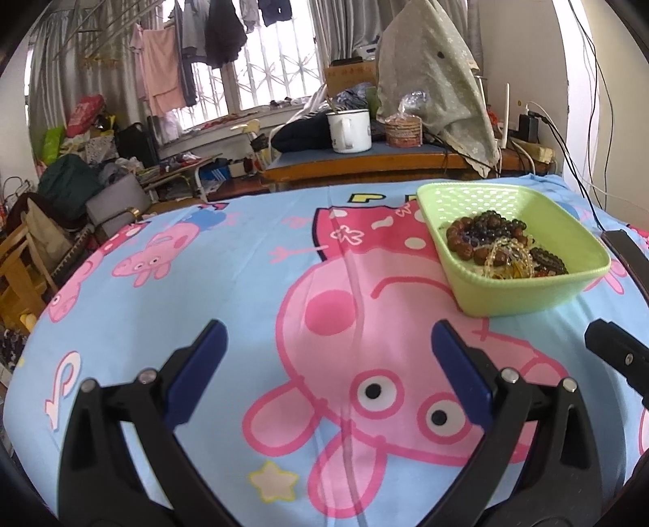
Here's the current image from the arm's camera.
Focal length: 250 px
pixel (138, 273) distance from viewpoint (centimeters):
29.1
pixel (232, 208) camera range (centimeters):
42.5
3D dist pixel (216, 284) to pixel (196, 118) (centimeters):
224.2
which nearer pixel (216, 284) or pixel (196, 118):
pixel (216, 284)
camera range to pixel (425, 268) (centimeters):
22.3
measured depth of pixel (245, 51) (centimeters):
144.5
